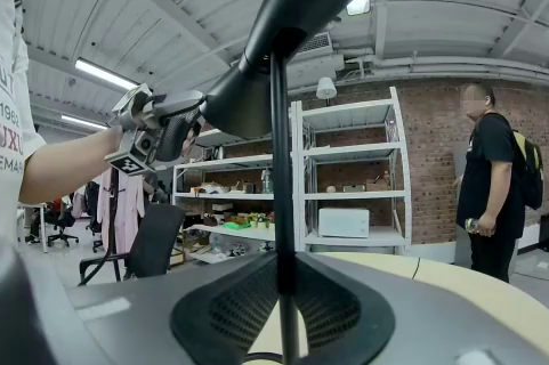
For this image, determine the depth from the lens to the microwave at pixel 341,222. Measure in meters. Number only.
1.414
